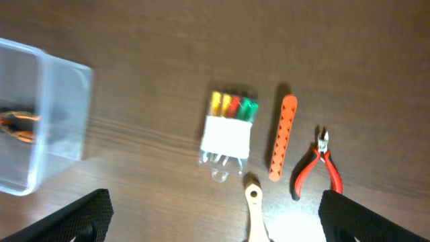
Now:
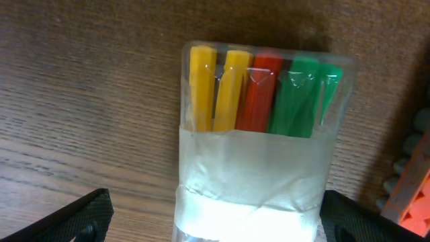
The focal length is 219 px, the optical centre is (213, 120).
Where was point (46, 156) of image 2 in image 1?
[149, 132]
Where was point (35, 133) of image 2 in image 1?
[147, 122]
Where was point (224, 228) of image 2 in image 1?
[212, 145]
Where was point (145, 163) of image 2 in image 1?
[185, 133]
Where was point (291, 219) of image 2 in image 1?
[232, 141]
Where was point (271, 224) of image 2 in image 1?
[226, 142]
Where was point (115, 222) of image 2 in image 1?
[172, 160]
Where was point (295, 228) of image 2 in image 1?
[233, 143]
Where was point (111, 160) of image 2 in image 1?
[173, 132]
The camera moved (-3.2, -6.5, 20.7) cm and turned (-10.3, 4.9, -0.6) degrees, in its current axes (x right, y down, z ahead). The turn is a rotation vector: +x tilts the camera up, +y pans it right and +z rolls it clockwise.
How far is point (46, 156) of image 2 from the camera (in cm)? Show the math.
In image 1: (149, 132)
Lens distortion: small
Corrected for the turn = (149, 132) rotated by (10.3, -4.9, 0.6) degrees = (128, 91)
Disparity in x = 128 - 46 = 82 px
Pixels from centre = 128 - 213 = -85 px
Depth = (focal length * move right - pixels from centre * move ahead) / disparity = (219 * (-3.2) - (-85) * 20.7) / 82 = (-700.8 - (-1759.5)) / 82 = 1058.7 / 82 = 12.9 cm
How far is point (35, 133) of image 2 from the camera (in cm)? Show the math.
In image 1: (147, 122)
Lens distortion: small
Corrected for the turn = (147, 122) rotated by (10.3, -4.9, 0.6) degrees = (125, 81)
Disparity in x = 125 - 35 = 90 px
Pixels from centre = 125 - 213 = -88 px
Depth = (focal length * move right - pixels from centre * move ahead) / disparity = (219 * (-3.2) - (-88) * 20.7) / 90 = (-700.8 - (-1821.6)) / 90 = 1120.8 / 90 = 12.5 cm
